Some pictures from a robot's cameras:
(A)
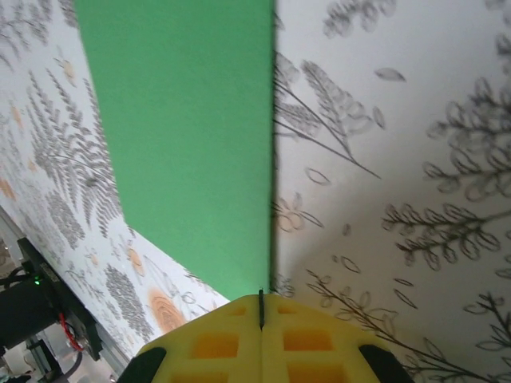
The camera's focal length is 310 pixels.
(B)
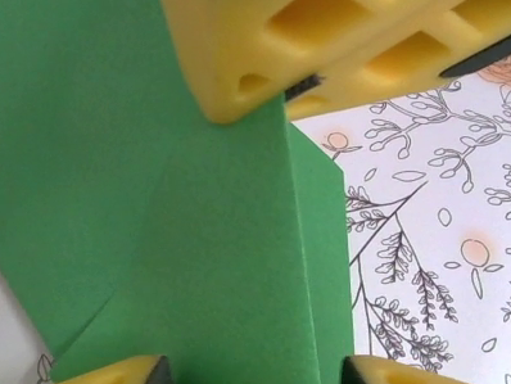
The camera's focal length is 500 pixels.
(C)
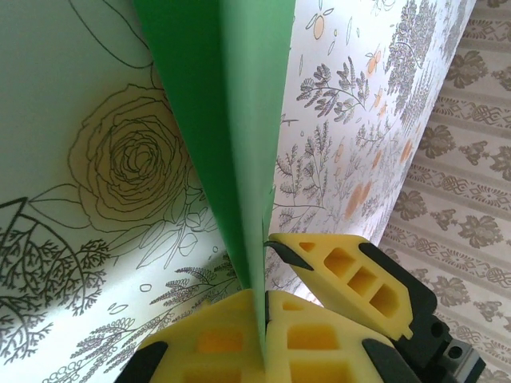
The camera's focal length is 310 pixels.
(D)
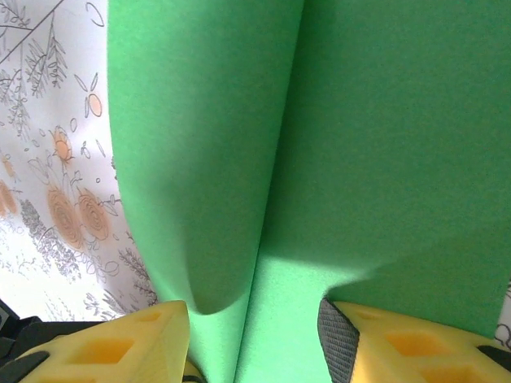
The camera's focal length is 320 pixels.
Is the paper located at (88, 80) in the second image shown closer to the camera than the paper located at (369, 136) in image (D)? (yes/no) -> no
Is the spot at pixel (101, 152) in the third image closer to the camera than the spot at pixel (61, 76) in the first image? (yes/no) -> yes
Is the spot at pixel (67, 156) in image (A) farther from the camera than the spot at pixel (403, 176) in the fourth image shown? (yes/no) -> yes
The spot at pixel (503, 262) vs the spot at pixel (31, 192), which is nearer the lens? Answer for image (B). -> spot at pixel (31, 192)
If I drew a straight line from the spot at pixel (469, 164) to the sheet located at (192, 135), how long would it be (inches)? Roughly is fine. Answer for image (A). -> 3
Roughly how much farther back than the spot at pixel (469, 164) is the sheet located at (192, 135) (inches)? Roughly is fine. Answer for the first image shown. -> 2
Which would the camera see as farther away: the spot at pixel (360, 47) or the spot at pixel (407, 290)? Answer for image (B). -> spot at pixel (407, 290)
